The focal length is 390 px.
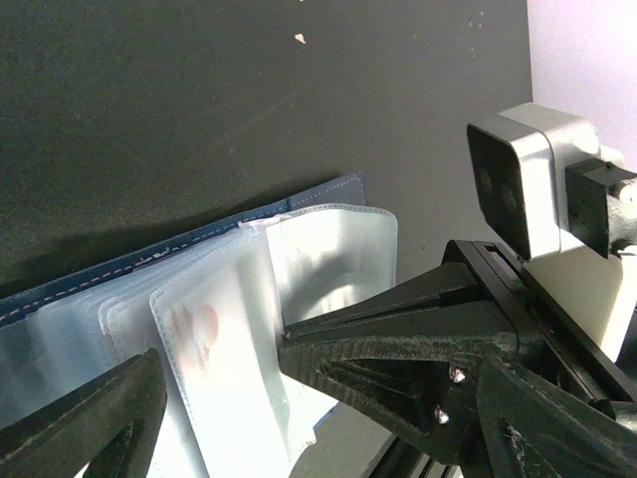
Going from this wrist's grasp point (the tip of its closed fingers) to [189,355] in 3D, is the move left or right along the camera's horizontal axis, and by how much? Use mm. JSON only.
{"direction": "left", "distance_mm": 37}

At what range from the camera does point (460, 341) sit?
12.2 cm

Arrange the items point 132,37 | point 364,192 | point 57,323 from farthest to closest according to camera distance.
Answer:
point 364,192 > point 132,37 > point 57,323

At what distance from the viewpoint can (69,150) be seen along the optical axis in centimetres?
10.1

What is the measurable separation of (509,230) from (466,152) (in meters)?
0.221

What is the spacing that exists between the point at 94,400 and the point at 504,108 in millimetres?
462

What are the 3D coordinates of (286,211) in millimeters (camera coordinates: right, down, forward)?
(-13, -12, 157)

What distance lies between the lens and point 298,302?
0.157 metres

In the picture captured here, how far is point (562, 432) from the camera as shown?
0.063 m

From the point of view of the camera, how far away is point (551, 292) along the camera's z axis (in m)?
0.141

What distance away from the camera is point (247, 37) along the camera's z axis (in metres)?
0.146

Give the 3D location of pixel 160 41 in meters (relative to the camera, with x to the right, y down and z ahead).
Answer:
(-0.049, -0.062, 0.120)

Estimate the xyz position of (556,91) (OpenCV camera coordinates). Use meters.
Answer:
(0.323, -0.205, 0.527)

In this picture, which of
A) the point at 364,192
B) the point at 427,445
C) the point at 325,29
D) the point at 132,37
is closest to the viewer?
the point at 132,37

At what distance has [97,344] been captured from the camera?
0.304ft

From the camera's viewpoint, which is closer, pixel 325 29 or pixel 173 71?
pixel 173 71

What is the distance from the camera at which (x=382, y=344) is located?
13.2cm

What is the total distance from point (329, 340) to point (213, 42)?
111 millimetres

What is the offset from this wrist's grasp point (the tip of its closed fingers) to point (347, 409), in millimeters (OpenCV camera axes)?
(14, 53, 104)

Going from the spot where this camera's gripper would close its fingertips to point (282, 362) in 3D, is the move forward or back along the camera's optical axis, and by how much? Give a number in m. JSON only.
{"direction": "forward", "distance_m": 0.048}

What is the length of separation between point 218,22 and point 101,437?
13.0 cm

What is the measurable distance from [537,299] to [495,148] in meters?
0.059

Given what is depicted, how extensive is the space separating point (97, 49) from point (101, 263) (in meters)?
0.059

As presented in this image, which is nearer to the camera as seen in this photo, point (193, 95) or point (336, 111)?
point (193, 95)

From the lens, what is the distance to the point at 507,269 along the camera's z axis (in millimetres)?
158

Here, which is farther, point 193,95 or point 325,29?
point 325,29

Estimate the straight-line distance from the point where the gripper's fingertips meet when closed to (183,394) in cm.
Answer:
4.1
